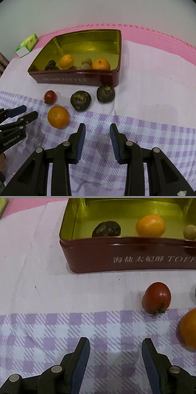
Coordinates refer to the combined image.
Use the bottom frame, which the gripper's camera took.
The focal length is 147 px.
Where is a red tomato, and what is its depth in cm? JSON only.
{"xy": [156, 298], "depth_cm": 13.2}
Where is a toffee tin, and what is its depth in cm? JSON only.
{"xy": [138, 261], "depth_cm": 15.4}
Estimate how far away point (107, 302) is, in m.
0.152
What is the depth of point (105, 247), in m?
0.132
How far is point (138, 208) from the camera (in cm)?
22.6
